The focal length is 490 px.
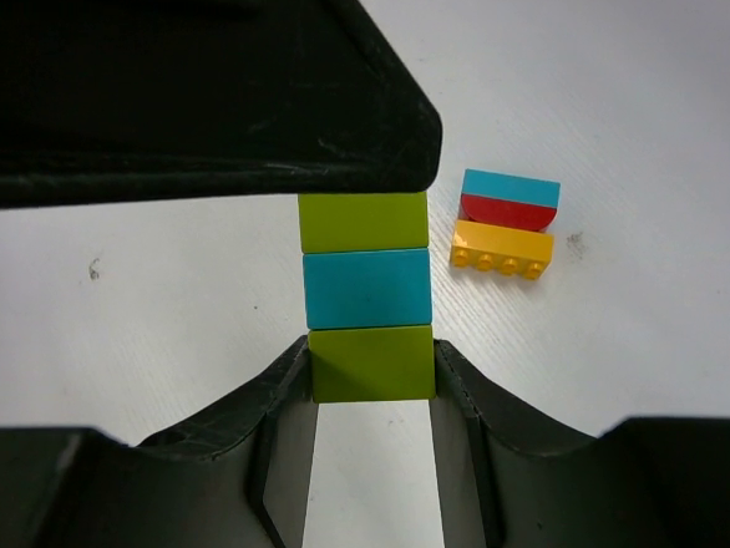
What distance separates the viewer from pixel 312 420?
13.2 cm

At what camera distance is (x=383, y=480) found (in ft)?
0.999

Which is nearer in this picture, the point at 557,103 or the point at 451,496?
the point at 451,496

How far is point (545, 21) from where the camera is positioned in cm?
39.8

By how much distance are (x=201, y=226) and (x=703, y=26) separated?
422 mm

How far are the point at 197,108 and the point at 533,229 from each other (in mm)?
285

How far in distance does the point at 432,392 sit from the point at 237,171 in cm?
7.9

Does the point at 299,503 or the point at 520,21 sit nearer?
the point at 299,503

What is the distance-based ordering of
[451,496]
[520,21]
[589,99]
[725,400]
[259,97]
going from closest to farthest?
1. [259,97]
2. [451,496]
3. [725,400]
4. [589,99]
5. [520,21]

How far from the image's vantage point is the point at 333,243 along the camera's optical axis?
0.119 meters

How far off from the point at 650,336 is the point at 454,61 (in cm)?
25.5

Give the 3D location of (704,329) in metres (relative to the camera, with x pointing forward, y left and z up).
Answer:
(0.311, -0.220, -0.036)

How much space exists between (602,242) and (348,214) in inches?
10.86

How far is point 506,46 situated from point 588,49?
0.210 feet

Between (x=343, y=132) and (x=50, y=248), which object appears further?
(x=50, y=248)

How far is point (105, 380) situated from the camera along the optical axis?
0.344 meters

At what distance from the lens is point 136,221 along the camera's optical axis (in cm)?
38.1

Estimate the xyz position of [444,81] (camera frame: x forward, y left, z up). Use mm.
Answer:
(390, -63, 153)

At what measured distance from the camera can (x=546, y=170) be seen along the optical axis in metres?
0.357

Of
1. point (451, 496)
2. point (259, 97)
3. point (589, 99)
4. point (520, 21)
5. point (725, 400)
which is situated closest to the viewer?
point (259, 97)

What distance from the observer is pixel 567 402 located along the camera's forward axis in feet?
1.006

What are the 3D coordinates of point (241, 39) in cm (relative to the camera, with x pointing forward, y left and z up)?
(6.0, 1.5, 2.8)

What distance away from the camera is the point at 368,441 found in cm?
31.3
